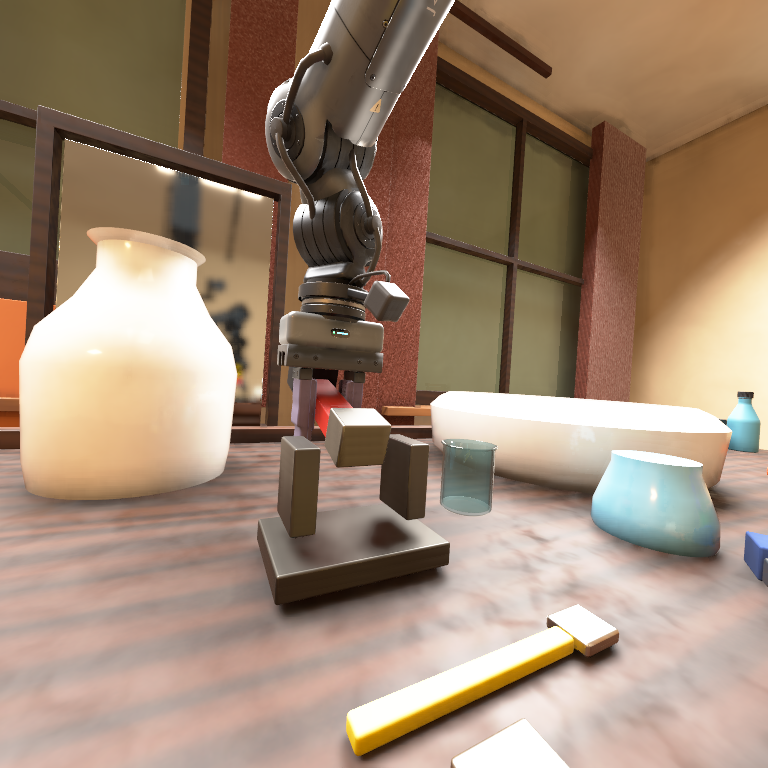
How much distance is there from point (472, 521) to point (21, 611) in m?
0.345

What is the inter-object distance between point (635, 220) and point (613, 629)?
2894 mm

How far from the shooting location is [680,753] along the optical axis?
0.138 metres

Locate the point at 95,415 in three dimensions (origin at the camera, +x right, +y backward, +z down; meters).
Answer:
(-0.296, -0.348, 0.032)

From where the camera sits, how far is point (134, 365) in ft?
1.176

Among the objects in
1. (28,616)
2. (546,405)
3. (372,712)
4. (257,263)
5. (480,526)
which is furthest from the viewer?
(257,263)

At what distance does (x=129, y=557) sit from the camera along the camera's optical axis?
254 mm

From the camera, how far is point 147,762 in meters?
0.123

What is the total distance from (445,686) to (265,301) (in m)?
0.983

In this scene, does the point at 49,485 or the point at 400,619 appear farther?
the point at 49,485

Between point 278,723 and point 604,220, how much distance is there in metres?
2.717

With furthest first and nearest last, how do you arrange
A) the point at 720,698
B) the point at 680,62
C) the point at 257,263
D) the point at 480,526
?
the point at 680,62 → the point at 257,263 → the point at 480,526 → the point at 720,698

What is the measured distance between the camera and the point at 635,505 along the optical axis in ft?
1.094

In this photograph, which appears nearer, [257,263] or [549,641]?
[549,641]

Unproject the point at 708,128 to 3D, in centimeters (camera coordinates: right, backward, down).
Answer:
(214.0, -224.0, -168.5)

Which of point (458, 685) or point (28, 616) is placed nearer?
point (458, 685)

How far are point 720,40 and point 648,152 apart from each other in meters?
0.847

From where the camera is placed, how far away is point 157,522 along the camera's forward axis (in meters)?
0.314

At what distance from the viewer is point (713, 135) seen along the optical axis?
2248 mm

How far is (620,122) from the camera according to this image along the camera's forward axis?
2236 mm

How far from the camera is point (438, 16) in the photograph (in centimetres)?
22.6

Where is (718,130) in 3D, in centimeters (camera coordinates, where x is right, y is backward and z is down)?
(219.3, -222.7, -166.2)

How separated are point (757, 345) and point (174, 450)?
2962 mm
